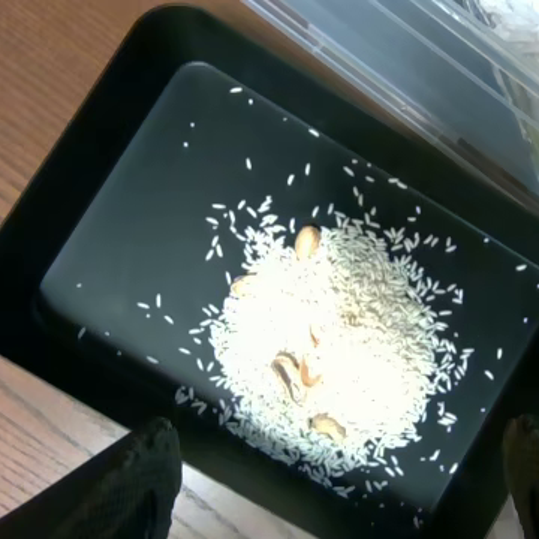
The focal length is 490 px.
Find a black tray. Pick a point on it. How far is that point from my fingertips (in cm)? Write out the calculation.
Where the fingertips would meet: pixel (334, 442), depth ≈ 9.5 cm
Black tray: pixel (101, 241), depth ≈ 26.1 cm
Forward = object depth − fingertip depth = 26.1 − 9.5 = 16.6 cm
Right of the fingertips ≈ -12.7 cm
Down from the fingertips ≈ -4.9 cm
Straight-line distance = √(forward² + right² + down²) = √(16.6² + (-12.7)² + (-4.9)²) = 21.5 cm
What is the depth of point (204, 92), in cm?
26.8
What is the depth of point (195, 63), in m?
0.27
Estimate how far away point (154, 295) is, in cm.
26.1
